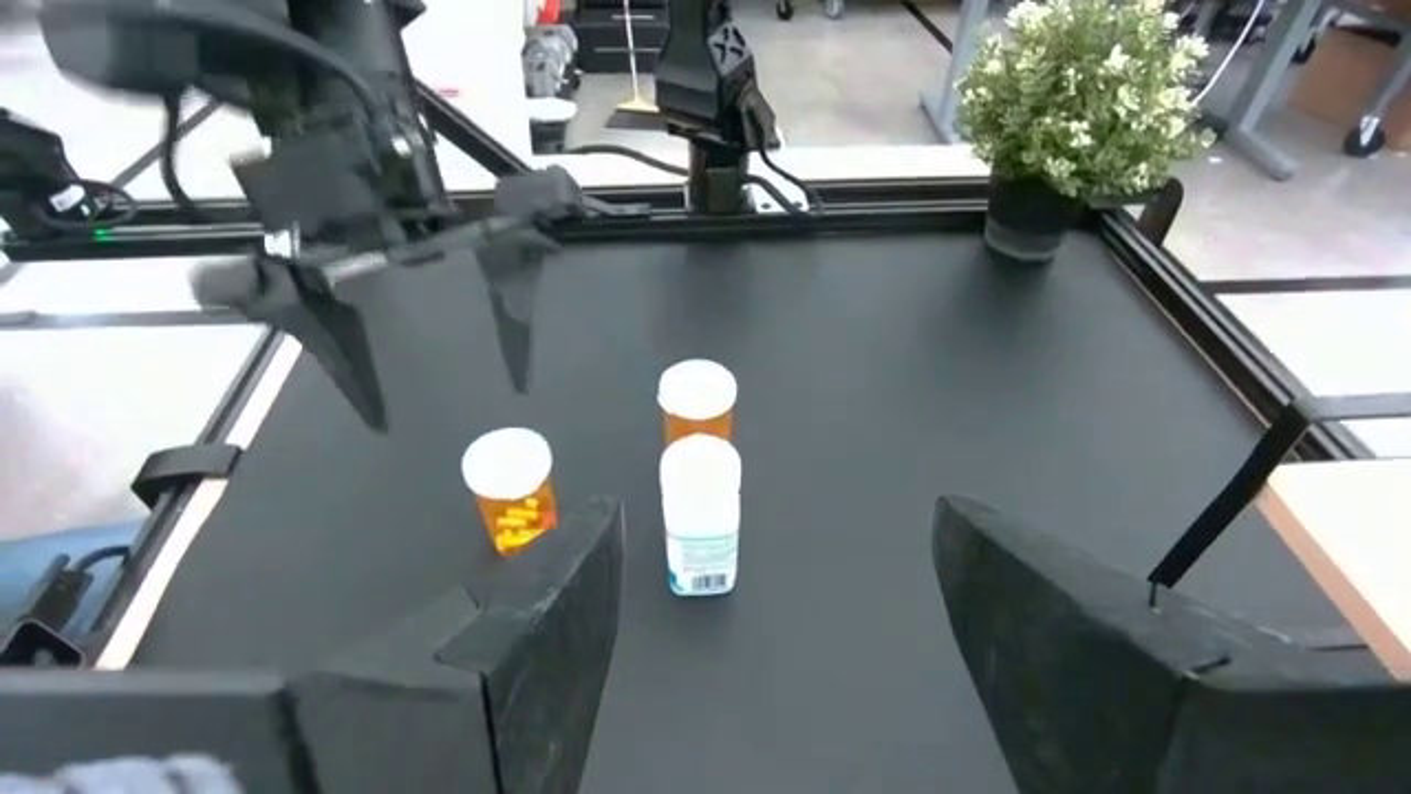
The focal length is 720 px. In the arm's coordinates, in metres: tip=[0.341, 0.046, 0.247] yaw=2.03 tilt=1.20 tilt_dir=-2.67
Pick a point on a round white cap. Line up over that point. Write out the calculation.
Round white cap: pixel (702, 466)
Where the gripper would land: below the picture
Error right in the picture ≈ -0.018 m
Error up in the picture ≈ 0.172 m
Picture right, in the arm's axes = (cos(yaw), sin(yaw)) = (cos(2.03), sin(2.03)) = (-0.443, 0.896)
Picture up, in the arm's axes = (-sin(yaw), cos(yaw)) = (-0.896, -0.443)
Move = error right × picture right + error up × picture up = -0.018 × (-0.443, 0.896) + 0.172 × (-0.896, -0.443) = (-0.146, -0.092) m
Goal = tip + move = (0.341, 0.046) + (-0.146, -0.092) = (0.195, -0.046) m
Length of the move = √((-0.146)² + (-0.092)²) = 0.173 m
Already lined up (within 0.02 m)? 0.173 ≥ 0.02, so no
